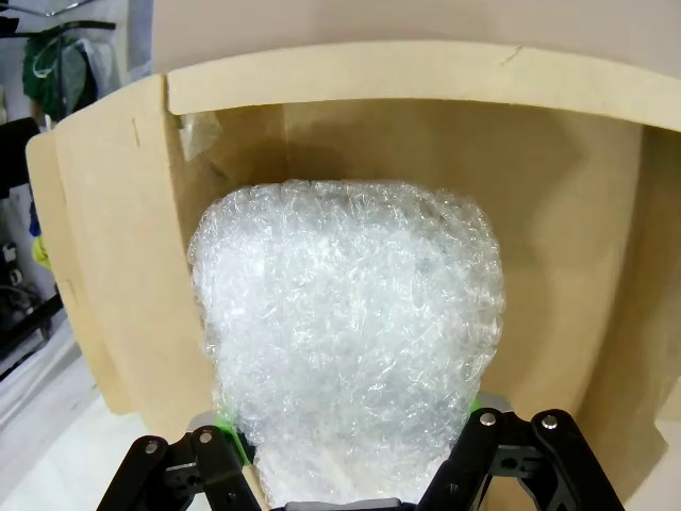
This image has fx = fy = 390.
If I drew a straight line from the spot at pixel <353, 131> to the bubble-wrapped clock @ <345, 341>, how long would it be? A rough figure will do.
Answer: Roughly 0.11 metres
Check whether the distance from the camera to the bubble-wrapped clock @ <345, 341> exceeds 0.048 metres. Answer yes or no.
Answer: Yes
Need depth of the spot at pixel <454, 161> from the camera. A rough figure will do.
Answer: Roughly 0.17 metres
